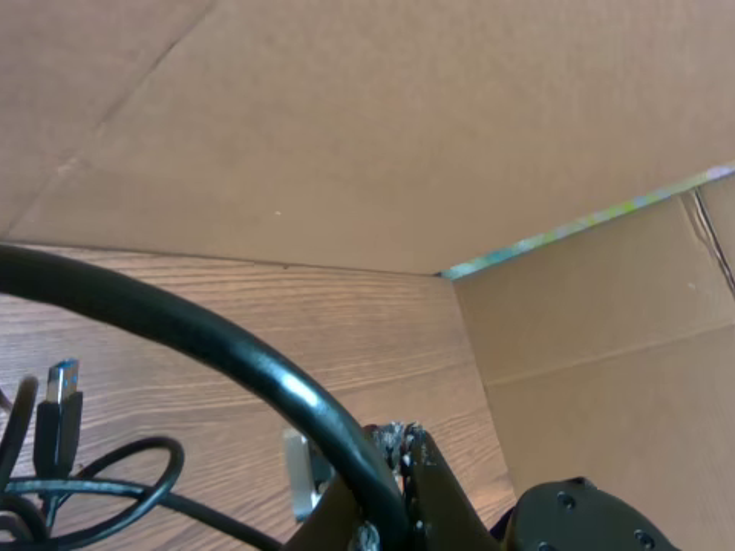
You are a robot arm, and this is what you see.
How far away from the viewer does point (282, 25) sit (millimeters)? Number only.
273
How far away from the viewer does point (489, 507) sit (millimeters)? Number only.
803
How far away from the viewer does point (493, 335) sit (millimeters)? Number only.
926
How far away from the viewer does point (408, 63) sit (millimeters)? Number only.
326
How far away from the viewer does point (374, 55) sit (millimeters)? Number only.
313
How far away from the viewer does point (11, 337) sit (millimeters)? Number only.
393
